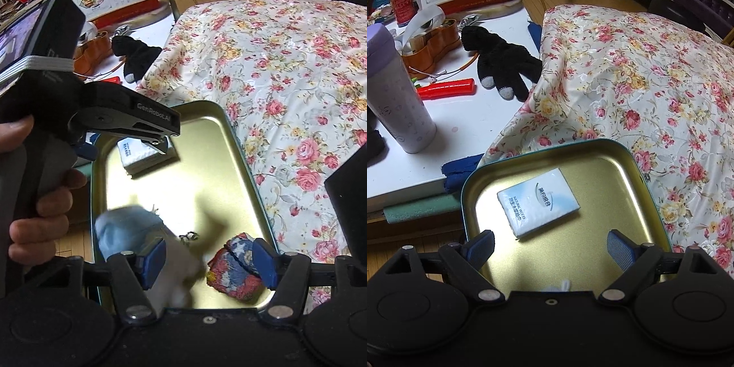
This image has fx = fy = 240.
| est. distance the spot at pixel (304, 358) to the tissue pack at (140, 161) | 299 mm |
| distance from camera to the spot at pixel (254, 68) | 305 mm |
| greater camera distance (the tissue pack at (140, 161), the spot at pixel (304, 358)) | the tissue pack at (140, 161) |
